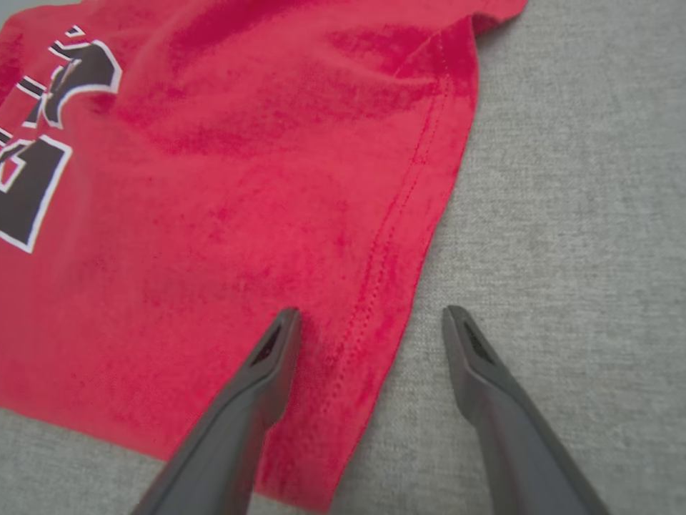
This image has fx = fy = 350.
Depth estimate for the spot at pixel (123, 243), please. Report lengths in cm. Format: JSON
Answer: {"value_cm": 12}
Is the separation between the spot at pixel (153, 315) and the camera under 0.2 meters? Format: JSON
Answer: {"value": true}
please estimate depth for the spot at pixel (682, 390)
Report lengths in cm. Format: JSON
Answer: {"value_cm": 7}
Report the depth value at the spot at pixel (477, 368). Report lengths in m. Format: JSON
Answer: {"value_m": 0.08}
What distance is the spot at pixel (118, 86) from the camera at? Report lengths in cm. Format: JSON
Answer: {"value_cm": 14}
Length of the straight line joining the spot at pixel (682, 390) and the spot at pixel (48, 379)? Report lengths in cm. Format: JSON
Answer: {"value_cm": 18}
